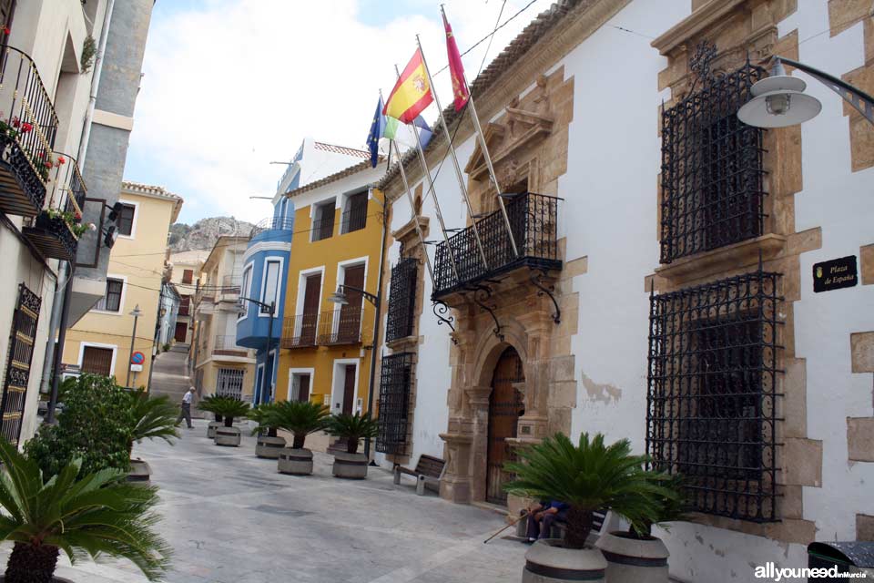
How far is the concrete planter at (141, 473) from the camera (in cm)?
808.2
